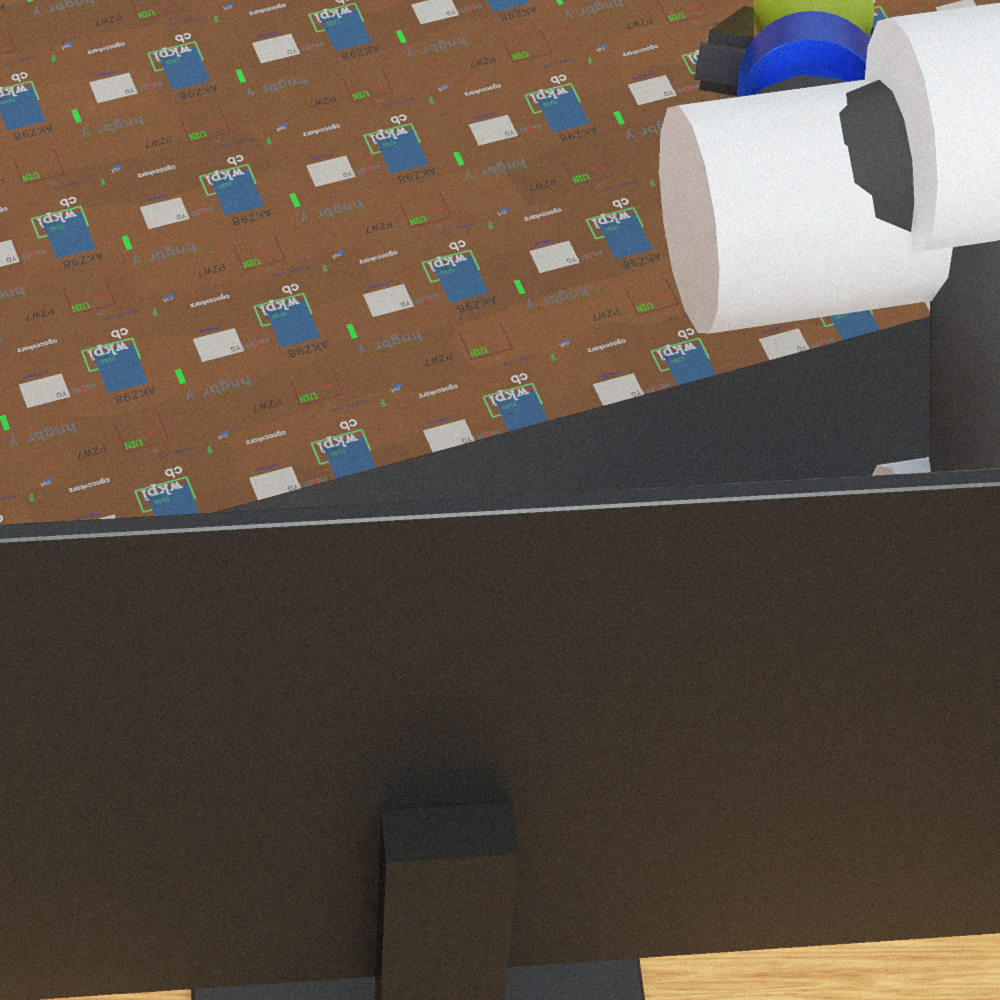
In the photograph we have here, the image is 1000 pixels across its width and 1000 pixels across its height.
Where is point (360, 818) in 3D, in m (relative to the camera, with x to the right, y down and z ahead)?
(-0.058, 0.133, 1.493)

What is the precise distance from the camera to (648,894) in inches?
61.92

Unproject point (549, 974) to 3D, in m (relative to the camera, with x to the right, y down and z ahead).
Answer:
(0.024, 0.232, 1.749)

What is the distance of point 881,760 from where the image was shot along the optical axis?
4.913 ft

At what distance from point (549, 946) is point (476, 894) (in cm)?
11.2

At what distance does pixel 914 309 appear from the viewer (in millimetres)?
3155

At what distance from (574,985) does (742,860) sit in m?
0.217

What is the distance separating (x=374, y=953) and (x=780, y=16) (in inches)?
24.38

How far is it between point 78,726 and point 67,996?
22.8cm

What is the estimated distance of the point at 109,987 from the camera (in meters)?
1.593

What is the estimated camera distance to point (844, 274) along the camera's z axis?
5.386 feet

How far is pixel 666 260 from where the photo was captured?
317.4 cm

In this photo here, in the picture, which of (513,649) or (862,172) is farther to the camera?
(862,172)

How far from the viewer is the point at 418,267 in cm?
315.7

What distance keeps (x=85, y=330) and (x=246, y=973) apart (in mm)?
1566

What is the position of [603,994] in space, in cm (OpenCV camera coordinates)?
(5.0, 24.1, 174.4)

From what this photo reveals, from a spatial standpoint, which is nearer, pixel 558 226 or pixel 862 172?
pixel 862 172

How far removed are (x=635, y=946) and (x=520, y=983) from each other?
0.483 feet

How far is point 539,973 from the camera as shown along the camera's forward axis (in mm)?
1749

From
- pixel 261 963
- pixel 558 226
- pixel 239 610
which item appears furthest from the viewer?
pixel 558 226

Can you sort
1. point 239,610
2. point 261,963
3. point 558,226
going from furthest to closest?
point 558,226
point 261,963
point 239,610

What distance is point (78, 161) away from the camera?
3210 millimetres

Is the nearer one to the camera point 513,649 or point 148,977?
point 513,649
